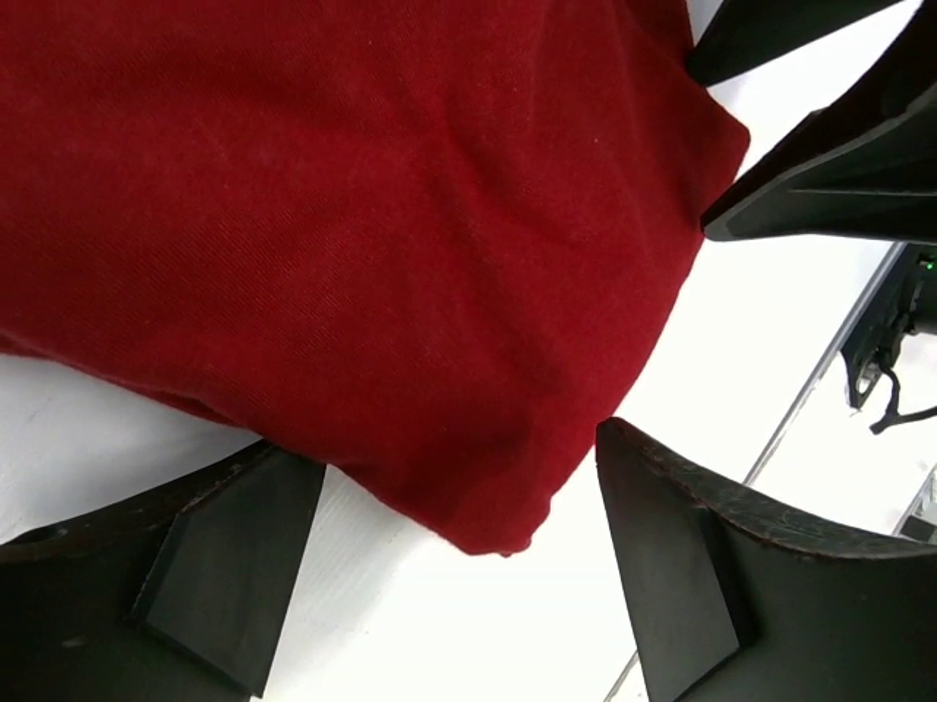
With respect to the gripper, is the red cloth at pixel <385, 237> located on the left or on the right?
left

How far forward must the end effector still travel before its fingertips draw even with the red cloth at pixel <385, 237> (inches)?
about 0.9 inches

